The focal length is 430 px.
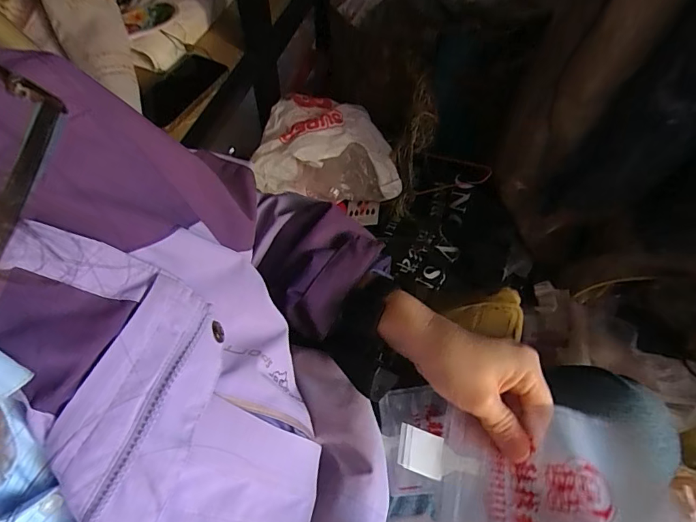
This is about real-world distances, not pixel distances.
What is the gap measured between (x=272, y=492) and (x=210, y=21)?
0.721m

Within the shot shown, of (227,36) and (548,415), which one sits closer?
(548,415)

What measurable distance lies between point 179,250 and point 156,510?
135 mm

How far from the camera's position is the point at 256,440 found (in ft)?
0.871

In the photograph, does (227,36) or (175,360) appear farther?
(227,36)

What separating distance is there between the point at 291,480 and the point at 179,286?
0.482 feet

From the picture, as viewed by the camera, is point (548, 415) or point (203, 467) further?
point (548, 415)

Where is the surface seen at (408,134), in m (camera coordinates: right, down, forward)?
(0.108, -0.227, 0.768)

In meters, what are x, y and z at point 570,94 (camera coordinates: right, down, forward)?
(0.290, -0.217, 0.561)

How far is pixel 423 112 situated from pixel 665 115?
360 millimetres

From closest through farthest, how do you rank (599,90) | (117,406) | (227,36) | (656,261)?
(117,406), (599,90), (227,36), (656,261)

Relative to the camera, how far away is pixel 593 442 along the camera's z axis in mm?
306

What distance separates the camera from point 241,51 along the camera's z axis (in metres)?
0.703

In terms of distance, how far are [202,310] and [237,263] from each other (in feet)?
0.123

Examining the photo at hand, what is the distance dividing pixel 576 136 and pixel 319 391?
0.515m

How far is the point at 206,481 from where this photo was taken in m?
0.251

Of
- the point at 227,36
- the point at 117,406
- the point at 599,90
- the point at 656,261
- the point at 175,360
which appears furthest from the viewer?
the point at 656,261

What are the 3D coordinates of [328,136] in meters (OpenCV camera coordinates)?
(-0.032, -0.206, 0.708)

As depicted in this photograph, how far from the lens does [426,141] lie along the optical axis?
79.0cm

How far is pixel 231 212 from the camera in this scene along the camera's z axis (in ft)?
1.139

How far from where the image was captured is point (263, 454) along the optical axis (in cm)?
26.8

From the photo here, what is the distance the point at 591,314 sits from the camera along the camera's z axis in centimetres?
78.2

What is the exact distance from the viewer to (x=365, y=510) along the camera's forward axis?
1.138ft
